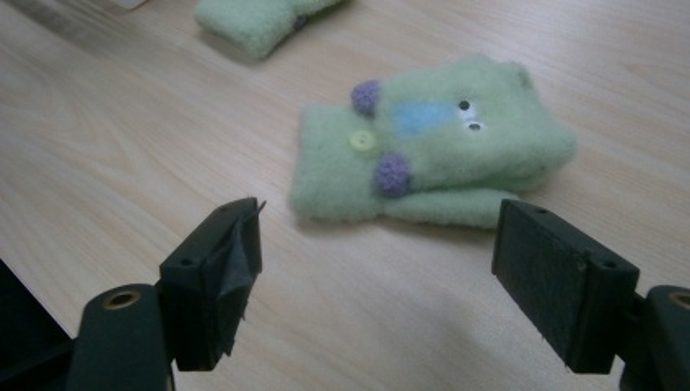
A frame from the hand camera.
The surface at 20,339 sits 0.14 m from the camera.
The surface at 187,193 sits 0.16 m from the camera.
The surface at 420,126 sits 0.14 m from the camera.
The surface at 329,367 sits 0.12 m from the camera.
